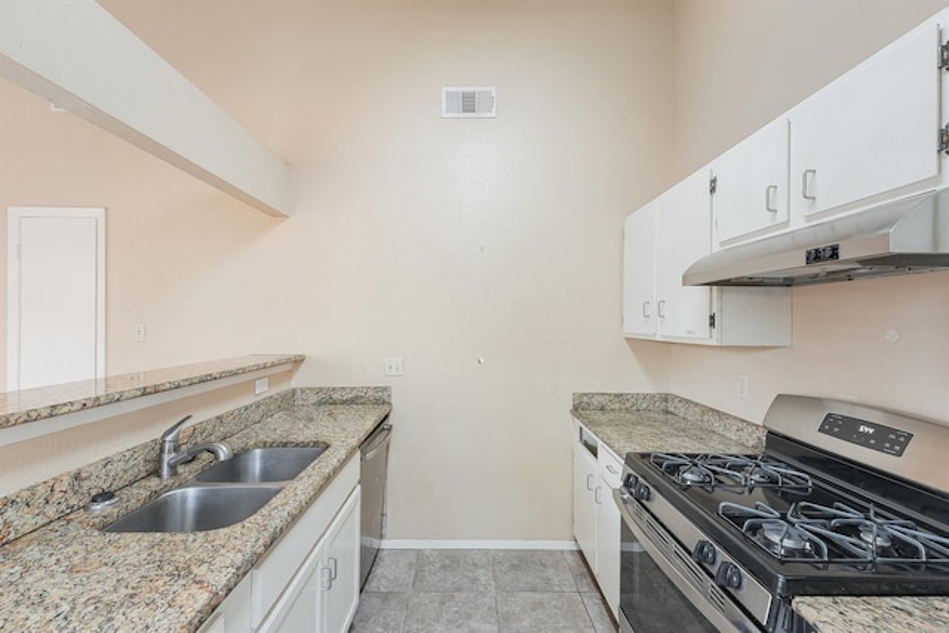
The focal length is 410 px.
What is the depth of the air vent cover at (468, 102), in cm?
271.1
